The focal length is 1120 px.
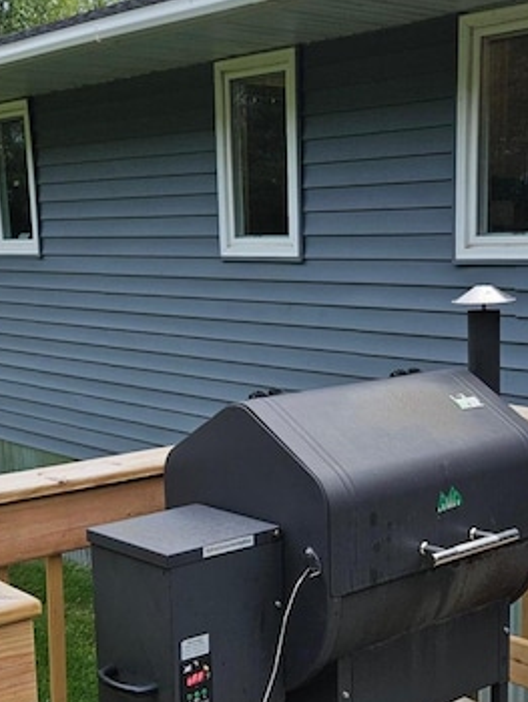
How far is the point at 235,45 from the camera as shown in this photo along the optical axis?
20.6ft

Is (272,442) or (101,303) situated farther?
(101,303)

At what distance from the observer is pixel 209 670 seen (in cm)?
196

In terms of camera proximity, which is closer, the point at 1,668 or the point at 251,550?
the point at 1,668

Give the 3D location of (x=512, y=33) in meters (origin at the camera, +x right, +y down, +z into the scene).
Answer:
(1.09, -1.38, 5.05)

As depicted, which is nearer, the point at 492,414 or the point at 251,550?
the point at 251,550

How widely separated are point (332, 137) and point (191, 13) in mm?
965

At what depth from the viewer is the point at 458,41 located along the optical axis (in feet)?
17.2

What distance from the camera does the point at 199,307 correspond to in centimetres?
719

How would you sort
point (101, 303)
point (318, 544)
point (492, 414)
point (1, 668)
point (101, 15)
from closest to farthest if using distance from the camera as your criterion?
point (1, 668)
point (318, 544)
point (492, 414)
point (101, 15)
point (101, 303)

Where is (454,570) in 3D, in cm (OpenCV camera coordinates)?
(38, 44, 218)

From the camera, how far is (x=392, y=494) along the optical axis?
203cm

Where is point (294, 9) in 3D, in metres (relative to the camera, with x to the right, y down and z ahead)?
(0.14, -1.55, 5.32)

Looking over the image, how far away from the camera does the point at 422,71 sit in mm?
5470

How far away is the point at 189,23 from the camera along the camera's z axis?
18.9ft

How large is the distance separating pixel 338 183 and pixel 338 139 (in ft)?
0.73

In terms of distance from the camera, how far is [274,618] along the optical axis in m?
2.04

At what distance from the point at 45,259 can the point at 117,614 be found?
6895mm

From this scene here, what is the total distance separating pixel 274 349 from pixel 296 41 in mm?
1717

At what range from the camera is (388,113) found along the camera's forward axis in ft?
18.6

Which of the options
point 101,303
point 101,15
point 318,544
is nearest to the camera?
point 318,544

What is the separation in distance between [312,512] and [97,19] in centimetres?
507

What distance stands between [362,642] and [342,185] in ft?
13.7
